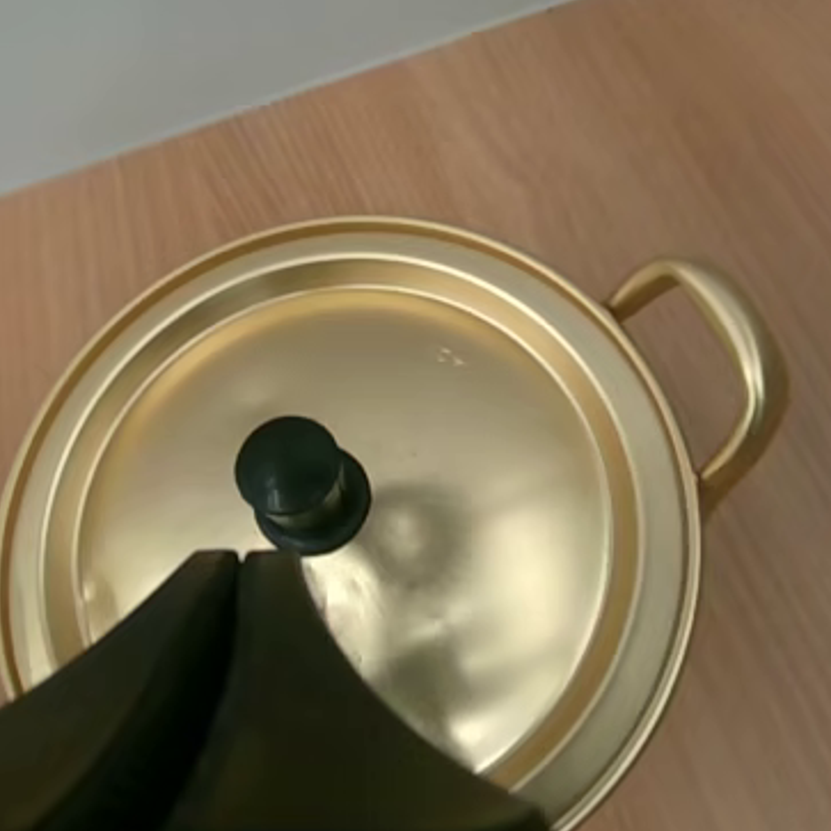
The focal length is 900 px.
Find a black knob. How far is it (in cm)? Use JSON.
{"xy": [298, 481], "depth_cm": 18.8}
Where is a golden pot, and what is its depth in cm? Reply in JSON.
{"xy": [687, 529], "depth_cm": 19.0}
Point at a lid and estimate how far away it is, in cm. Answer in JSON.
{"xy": [509, 477], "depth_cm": 20.9}
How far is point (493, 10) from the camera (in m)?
0.36
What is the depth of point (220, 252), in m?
0.25
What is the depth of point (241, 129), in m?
0.37
